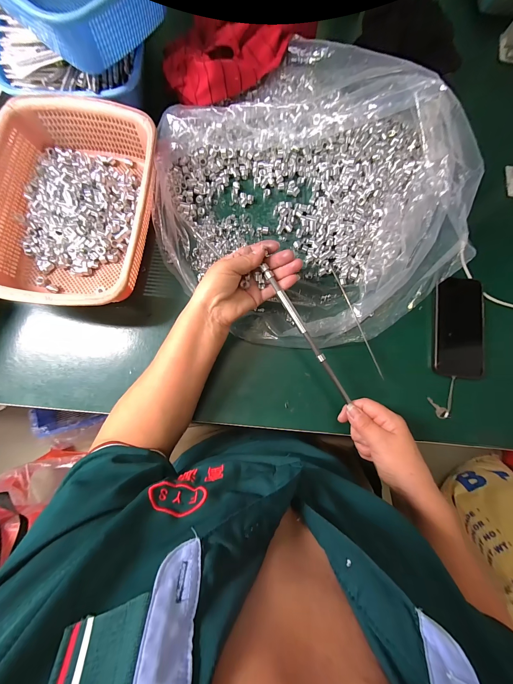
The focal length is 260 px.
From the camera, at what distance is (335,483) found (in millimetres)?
252

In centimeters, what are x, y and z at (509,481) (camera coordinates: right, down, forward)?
(89.7, 49.4, 90.8)

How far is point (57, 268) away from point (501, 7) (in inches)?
35.60

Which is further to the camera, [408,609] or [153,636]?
[408,609]

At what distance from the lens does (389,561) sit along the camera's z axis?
199 mm

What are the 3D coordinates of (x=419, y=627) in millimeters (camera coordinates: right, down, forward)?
(90, 157, 141)

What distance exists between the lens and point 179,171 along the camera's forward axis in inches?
16.35

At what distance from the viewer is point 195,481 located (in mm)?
234

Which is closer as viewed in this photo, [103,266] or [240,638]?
[240,638]

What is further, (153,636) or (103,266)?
(103,266)

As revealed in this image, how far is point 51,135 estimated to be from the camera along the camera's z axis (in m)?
0.39

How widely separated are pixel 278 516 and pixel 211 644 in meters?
0.08

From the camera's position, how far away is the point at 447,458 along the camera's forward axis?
1037 mm

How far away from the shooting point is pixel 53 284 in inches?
15.13

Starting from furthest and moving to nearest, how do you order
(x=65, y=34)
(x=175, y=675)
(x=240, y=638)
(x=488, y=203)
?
(x=488, y=203) → (x=65, y=34) → (x=240, y=638) → (x=175, y=675)

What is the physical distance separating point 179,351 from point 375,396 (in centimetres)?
30.3

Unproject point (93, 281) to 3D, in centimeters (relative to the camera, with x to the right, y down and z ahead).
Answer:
(-25.1, -9.3, 39.4)

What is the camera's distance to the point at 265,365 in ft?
1.28

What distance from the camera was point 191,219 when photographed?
41.5cm

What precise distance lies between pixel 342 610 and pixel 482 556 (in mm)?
1013

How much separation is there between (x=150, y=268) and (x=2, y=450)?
1249mm

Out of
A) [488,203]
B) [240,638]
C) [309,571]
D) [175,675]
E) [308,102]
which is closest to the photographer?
[175,675]

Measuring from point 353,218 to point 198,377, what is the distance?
351 mm
